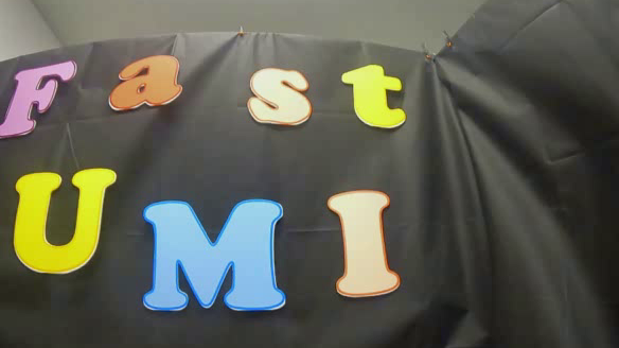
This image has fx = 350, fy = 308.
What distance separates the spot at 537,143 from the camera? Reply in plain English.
Roughly 0.677 metres.
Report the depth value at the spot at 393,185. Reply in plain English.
About 0.910 metres from the camera.
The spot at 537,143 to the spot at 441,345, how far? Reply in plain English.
Best guess: 0.622 metres.
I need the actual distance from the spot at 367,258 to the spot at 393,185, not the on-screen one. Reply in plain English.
Close to 0.240 metres.
